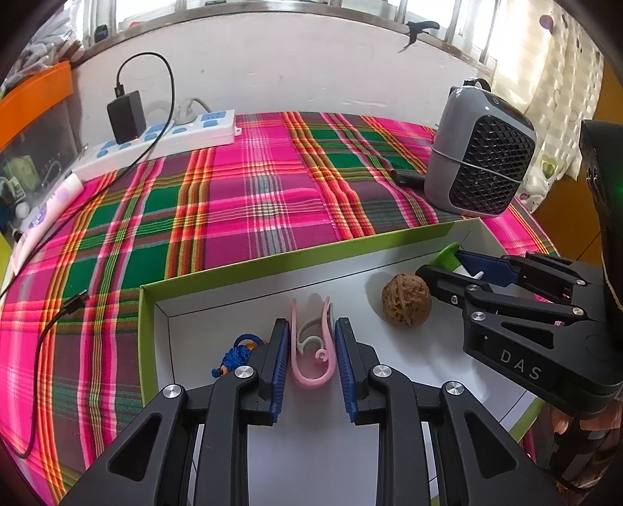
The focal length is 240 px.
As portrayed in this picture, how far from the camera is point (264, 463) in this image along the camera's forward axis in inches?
3.35

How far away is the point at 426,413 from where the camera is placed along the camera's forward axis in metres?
0.061

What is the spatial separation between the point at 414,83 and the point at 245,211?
0.491 metres

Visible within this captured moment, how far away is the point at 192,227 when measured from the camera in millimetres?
168

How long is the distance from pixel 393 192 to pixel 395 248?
0.093 metres

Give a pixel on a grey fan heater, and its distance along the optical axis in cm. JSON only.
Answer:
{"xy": [479, 156], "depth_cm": 15.4}

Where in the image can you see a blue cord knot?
[243,352]

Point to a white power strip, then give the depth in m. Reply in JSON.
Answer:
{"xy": [180, 141], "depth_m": 0.230}

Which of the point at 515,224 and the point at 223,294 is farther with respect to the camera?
the point at 515,224

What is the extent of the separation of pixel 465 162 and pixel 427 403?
0.190 meters

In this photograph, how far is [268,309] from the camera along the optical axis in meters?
0.135

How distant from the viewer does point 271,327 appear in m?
0.129

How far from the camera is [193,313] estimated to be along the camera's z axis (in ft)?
0.417

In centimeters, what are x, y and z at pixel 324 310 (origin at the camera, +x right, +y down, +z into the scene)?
(0.7, 2.4, 12.4)

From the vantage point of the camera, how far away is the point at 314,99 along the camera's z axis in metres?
0.386

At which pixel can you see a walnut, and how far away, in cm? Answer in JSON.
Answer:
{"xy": [407, 300], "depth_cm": 12.3}

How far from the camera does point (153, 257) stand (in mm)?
148

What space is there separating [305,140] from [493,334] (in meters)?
0.288

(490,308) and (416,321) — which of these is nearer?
(490,308)

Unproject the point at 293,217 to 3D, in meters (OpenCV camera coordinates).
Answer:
(-0.014, -0.037, 0.185)

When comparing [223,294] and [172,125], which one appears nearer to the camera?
[223,294]
